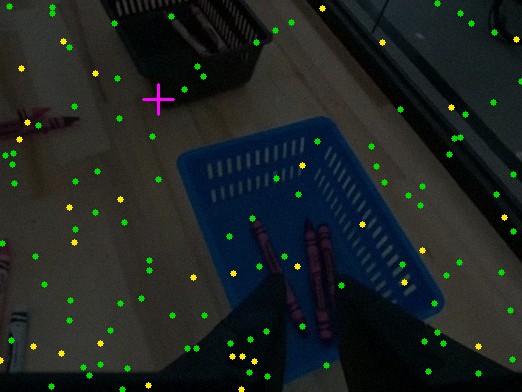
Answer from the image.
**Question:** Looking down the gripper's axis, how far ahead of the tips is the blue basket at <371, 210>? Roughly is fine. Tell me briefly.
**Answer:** 151 mm along the approach axis.

